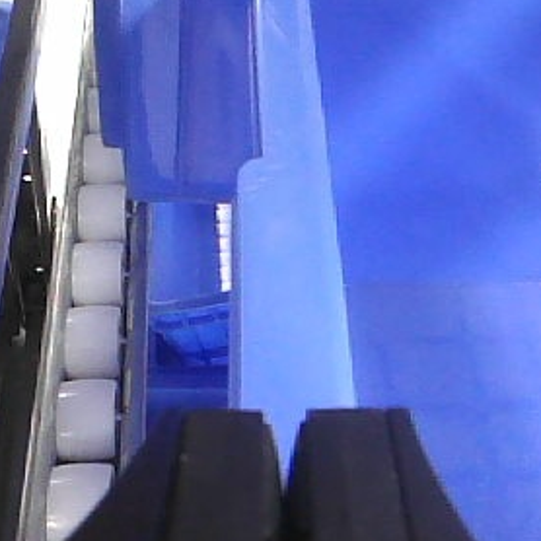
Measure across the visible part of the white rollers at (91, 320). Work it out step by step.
True size ≈ 2.5 cm
Edges: (65, 318), (121, 323)
Size in pixels = √((121 - 65)² + (323 - 318)²) = 56 px
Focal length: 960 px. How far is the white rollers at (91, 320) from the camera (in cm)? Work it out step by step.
Depth = focal length × true size / size in pixels = 960 × 2.5 / 56 = 42.9 cm
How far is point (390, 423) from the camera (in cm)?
10.3
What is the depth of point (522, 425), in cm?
37.6
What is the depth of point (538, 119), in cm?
36.0
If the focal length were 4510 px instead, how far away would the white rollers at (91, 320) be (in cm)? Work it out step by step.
Depth = focal length × true size / size in pixels = 4510 × 2.5 / 56 = 201.3 cm
